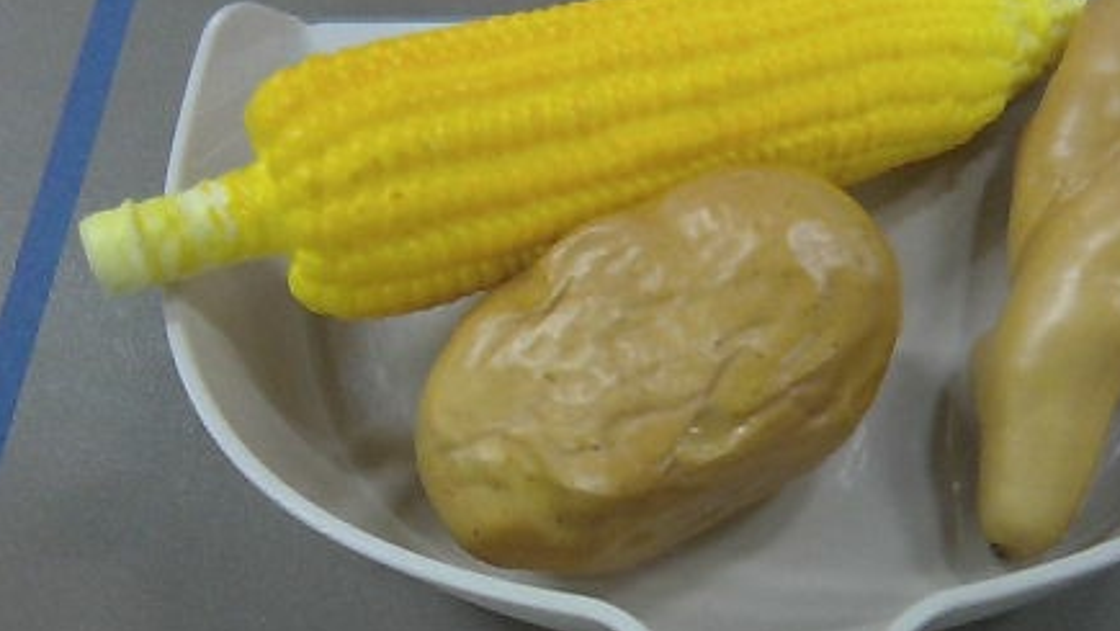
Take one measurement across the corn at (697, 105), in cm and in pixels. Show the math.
Actual span ≈ 19.4 cm
Opposite edges: (86, 247), (1075, 18)
Apparent span = √((1075 - 86)² + (247 - 18)²) = 1015 px
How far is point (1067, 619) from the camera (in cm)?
24.1
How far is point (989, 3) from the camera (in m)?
0.241
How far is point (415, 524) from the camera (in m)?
0.235
